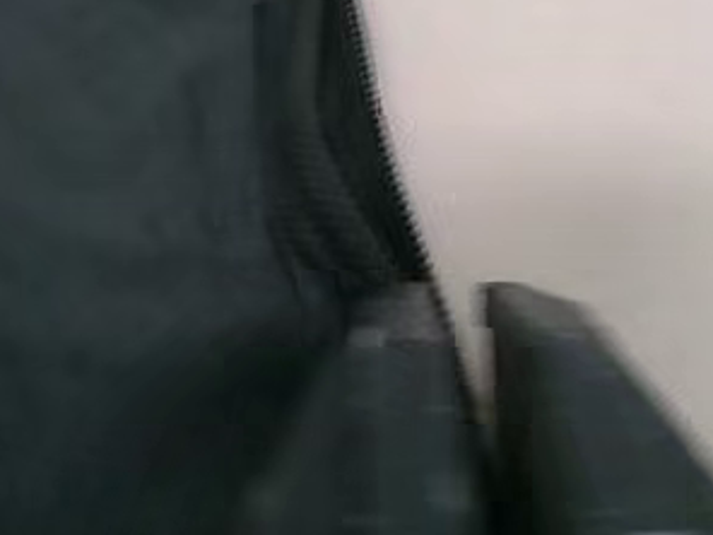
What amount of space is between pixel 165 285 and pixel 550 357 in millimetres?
48

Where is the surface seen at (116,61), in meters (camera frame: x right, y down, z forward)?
(-0.031, -0.026, 0.121)

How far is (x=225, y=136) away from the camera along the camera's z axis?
114mm

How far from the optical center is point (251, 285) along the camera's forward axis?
10.5 centimetres

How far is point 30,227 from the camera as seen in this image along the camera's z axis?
0.113 m

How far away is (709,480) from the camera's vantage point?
0.230 feet

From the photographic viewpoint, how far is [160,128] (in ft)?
0.381

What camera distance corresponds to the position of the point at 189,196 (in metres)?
0.111

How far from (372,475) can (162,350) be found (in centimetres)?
4.4

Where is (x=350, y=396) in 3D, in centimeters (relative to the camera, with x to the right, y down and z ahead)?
(0.0, 1.0, 7.4)

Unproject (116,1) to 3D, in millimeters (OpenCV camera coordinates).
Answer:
(-32, -36, 126)

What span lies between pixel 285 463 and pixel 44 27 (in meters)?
0.081

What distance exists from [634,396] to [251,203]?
5.1cm

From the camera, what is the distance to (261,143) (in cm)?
11.2

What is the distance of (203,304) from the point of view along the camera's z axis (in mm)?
105

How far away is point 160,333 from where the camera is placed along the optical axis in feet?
0.345
